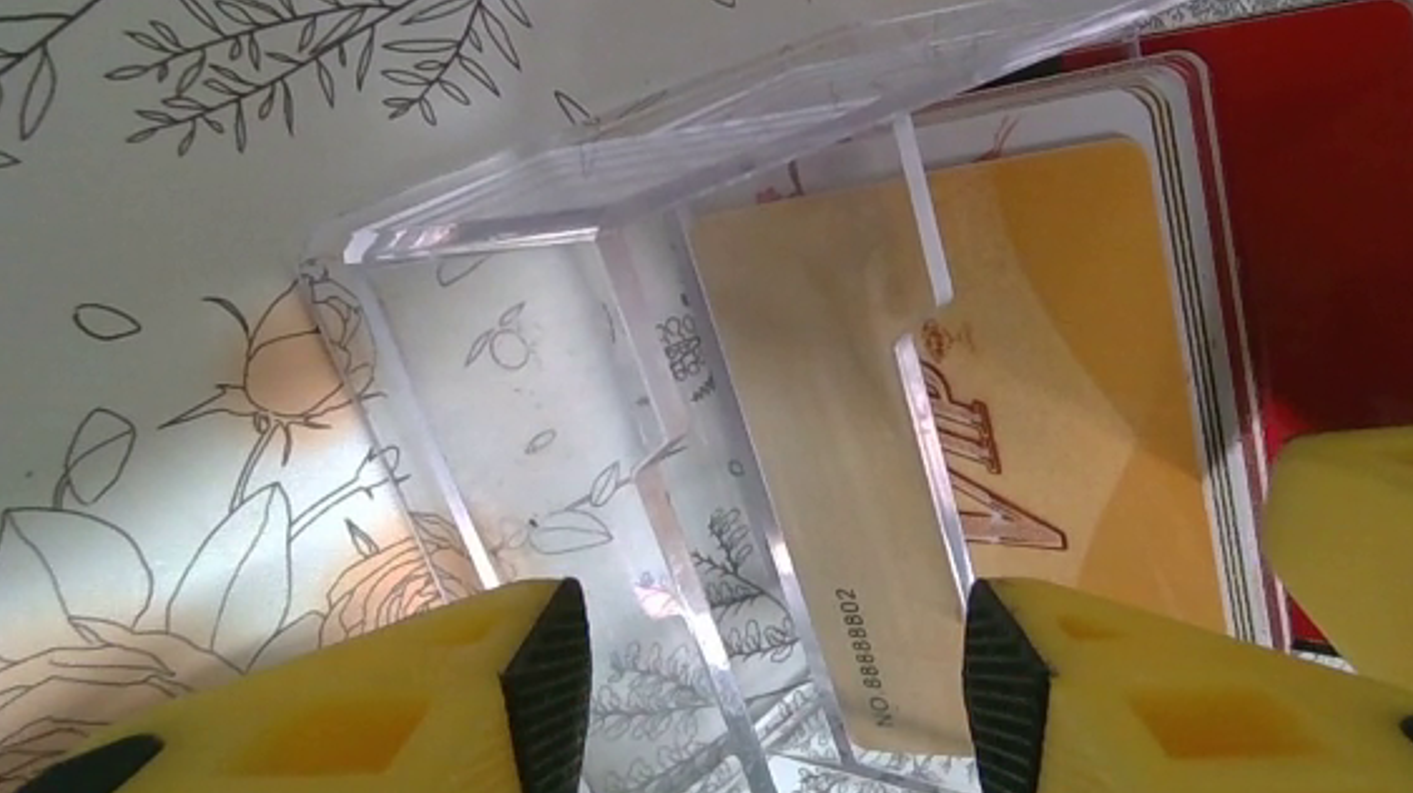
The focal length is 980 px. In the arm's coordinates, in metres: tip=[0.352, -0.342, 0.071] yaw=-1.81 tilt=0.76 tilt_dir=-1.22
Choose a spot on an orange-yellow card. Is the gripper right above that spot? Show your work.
Orange-yellow card: at (1052, 342)
Where the gripper would land: (540, 498)
Gap right in the picture: about 0.036 m
Gap up in the picture: about 0.024 m
Picture right, in the arm's axes = (cos(yaw), sin(yaw)) = (cos(-1.81), sin(-1.81)) = (-0.237, -0.972)
Picture up, in the arm's axes = (-sin(yaw), cos(yaw)) = (0.972, -0.237)
Move = gap right * picture right + gap up * picture up = 0.036 * (-0.237, -0.972) + 0.024 * (0.972, -0.237) = (0.015, -0.041) m
Goal = tip + move = (0.352, -0.342) + (0.015, -0.041) = (0.367, -0.383) m
Length of the move = sqrt(0.015^2 + (-0.041)^2) = 0.044 m
Lined up (within 0.02 m)? 0.044 >= 0.02, so no
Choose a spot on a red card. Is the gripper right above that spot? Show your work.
Red card: at (1328, 164)
Where the gripper would land: (540, 498)
Gap right in the picture: about 0.054 m
Gap up in the picture: about 0.043 m
Picture right, in the arm's axes = (cos(yaw), sin(yaw)) = (cos(-1.81), sin(-1.81)) = (-0.237, -0.972)
Picture up, in the arm's axes = (-sin(yaw), cos(yaw)) = (0.972, -0.237)
Move = gap right * picture right + gap up * picture up = 0.054 * (-0.237, -0.972) + 0.043 * (0.972, -0.237) = (0.029, -0.063) m
Goal = tip + move = (0.352, -0.342) + (0.029, -0.063) = (0.381, -0.405) m
Length of the move = sqrt(0.029^2 + (-0.063)^2) = 0.069 m
Lined up (within 0.02 m)? 0.069 >= 0.02, so no
